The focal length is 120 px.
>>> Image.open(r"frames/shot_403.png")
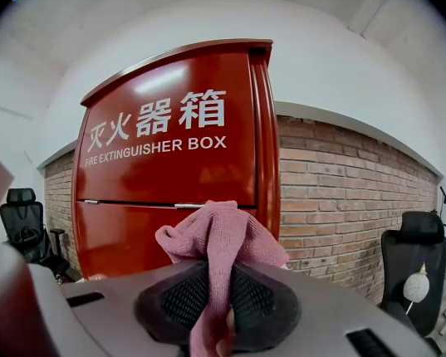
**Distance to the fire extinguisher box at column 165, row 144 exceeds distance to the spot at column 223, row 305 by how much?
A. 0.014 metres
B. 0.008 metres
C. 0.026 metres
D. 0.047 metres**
D.

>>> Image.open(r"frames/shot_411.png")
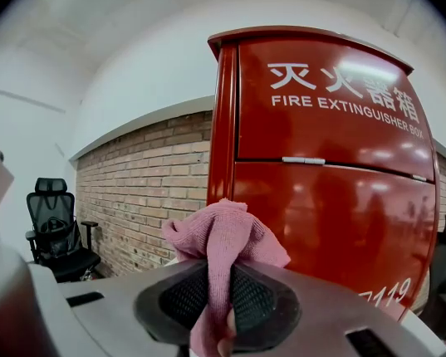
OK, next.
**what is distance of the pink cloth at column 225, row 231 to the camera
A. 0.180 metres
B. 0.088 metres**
B.

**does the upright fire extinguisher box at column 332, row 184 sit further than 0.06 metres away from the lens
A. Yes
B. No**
A.

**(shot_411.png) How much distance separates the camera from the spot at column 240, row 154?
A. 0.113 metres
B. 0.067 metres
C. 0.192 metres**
A.

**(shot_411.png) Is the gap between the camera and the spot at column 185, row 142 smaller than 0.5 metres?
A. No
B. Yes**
A.

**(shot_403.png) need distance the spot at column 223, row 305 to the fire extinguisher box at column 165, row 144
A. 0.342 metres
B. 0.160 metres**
B.

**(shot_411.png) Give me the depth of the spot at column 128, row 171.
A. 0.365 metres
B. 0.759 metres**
B.

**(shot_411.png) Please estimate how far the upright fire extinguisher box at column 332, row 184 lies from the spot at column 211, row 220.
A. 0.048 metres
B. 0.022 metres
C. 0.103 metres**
C.

